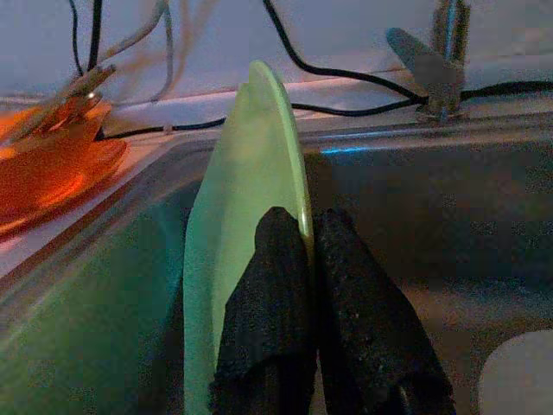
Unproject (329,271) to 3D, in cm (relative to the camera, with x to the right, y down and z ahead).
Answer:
(1.1, 1.4, 7.1)

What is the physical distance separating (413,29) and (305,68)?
10.6 centimetres

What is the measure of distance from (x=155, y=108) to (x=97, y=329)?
11.13 inches

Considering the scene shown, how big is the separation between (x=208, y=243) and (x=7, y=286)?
0.375ft

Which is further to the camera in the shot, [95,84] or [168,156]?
[168,156]

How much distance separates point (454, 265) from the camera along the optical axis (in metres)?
0.328

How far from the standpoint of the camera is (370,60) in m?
0.341

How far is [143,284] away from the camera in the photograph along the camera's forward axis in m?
0.249

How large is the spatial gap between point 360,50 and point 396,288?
0.323 meters

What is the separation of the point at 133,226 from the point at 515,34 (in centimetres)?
37.2

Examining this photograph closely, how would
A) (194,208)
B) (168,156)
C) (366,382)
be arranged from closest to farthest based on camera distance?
(366,382)
(194,208)
(168,156)

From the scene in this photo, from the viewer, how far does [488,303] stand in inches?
12.71

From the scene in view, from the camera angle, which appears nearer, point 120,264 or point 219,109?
point 120,264

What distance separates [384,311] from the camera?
2.41 inches

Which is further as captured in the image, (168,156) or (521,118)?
(168,156)

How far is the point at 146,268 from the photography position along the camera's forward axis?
25.4cm

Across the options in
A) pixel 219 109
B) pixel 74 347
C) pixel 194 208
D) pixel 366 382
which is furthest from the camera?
pixel 219 109

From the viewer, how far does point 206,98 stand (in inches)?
15.77

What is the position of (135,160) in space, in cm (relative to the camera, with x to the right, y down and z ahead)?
(-14.2, -4.2, 34.7)

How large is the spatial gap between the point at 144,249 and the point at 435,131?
25.5 cm

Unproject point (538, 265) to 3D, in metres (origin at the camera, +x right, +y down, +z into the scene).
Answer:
(0.233, 0.056, 0.305)

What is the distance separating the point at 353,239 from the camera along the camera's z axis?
0.251 ft

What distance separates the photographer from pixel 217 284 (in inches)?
8.65
